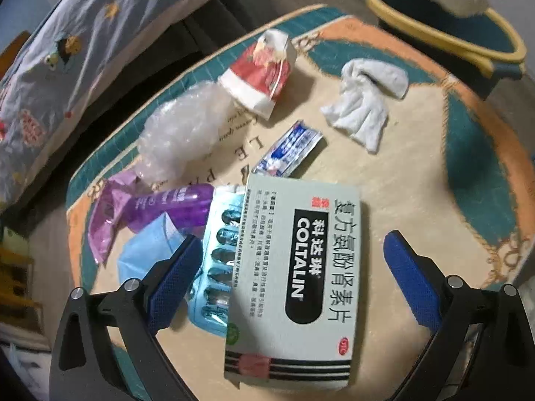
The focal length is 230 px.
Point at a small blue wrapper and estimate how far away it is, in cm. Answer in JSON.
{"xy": [290, 149], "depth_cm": 17.1}
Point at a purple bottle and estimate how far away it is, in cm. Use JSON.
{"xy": [171, 206], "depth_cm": 14.8}
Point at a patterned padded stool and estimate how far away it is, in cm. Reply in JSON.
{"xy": [478, 169], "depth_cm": 14.0}
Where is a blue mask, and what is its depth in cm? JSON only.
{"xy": [145, 250], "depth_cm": 13.1}
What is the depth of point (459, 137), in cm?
15.5
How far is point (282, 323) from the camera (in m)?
0.100
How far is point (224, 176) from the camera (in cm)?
18.5
